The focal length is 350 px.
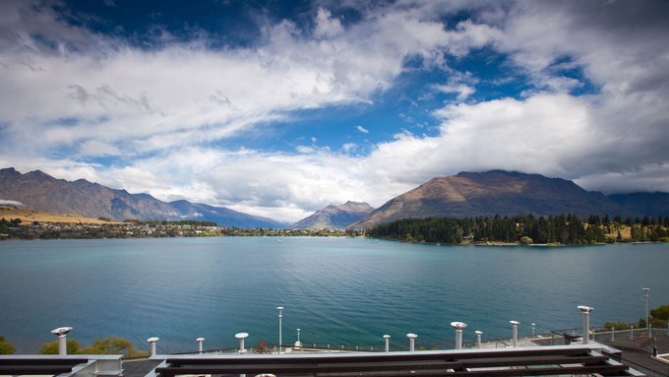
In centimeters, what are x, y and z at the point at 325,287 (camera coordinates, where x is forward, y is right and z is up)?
(6894, -184, -1955)

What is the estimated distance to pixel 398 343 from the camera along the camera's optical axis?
3794cm

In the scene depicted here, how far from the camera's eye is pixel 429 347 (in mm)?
36031

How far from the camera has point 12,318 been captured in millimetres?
51625

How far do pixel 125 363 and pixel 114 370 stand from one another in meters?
20.9

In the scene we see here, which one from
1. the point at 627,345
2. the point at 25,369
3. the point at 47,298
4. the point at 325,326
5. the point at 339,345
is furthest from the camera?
the point at 47,298

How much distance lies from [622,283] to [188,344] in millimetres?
80873

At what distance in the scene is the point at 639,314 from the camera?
1966 inches

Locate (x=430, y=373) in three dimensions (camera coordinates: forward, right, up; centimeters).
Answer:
(481, 132, -254)

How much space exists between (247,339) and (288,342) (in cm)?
573

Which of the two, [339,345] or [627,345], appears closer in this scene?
[627,345]

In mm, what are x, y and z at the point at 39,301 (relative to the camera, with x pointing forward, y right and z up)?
(61406, -51637, -19827)

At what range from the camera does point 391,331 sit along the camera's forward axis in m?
42.2

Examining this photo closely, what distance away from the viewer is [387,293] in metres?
62.8

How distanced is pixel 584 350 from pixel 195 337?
4587cm

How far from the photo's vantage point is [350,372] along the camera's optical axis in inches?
195

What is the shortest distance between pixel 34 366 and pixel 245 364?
9.64 ft

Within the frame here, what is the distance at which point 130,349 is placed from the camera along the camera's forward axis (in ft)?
106

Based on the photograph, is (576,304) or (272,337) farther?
(576,304)

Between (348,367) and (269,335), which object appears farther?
(269,335)

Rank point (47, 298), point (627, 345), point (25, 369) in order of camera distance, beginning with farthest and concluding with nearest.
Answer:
point (47, 298) > point (627, 345) > point (25, 369)

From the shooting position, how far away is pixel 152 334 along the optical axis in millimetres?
44656

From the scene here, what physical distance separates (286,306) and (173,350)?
20.5m
